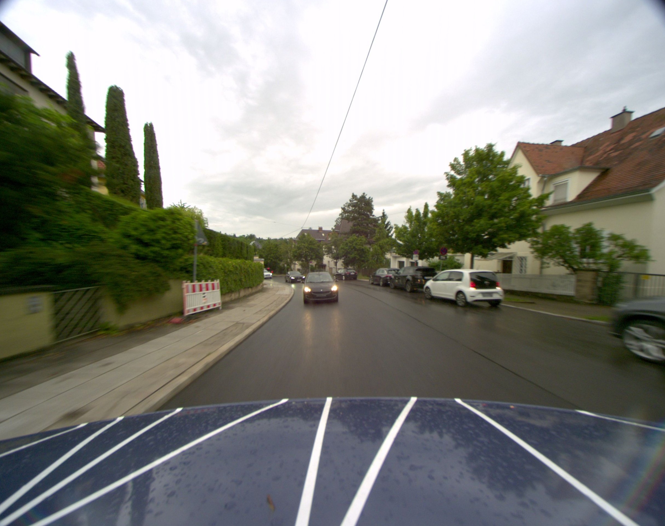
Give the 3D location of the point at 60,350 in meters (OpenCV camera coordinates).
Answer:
(-5.14, 1.66, 4.61)

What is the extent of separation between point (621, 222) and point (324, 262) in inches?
1929

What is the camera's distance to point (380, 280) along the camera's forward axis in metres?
20.6

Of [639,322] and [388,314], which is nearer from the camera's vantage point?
[639,322]

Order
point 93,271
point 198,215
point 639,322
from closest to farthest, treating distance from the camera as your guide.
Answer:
point 639,322 → point 93,271 → point 198,215

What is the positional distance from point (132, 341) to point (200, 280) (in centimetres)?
317

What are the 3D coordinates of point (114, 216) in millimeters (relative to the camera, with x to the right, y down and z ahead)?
(-6863, -1439, 7869)

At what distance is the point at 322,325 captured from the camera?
7.71 metres

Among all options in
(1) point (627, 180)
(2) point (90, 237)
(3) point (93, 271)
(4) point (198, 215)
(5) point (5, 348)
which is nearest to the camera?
(5) point (5, 348)

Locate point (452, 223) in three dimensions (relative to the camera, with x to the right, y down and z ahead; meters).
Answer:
(6.05, -1.96, 12.75)

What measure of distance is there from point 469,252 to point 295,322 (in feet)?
34.3

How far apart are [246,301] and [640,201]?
18781 mm

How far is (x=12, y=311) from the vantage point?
3791mm

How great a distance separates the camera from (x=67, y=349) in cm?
471

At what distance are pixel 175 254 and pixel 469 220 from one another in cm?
1289

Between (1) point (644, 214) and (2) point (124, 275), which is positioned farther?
(1) point (644, 214)

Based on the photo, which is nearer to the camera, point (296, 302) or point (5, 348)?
point (5, 348)

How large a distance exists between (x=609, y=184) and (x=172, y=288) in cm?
2093

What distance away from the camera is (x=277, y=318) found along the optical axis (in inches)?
347

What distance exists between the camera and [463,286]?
32.0 ft

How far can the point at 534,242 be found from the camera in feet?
43.8

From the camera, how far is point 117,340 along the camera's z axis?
537cm

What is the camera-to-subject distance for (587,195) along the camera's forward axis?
46.5 feet
